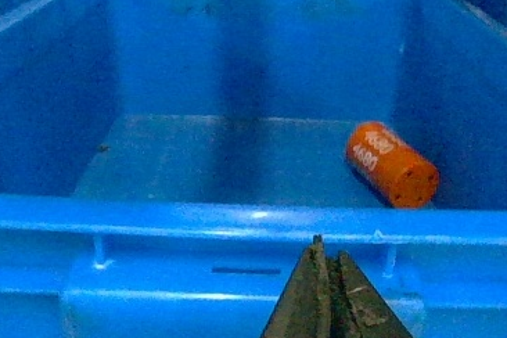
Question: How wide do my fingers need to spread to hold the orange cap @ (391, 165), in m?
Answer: Best guess: 0.046 m.

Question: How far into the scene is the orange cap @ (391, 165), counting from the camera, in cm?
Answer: That's 43.9 cm.

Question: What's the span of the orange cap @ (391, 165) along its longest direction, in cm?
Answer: Roughly 8.5 cm at its longest.

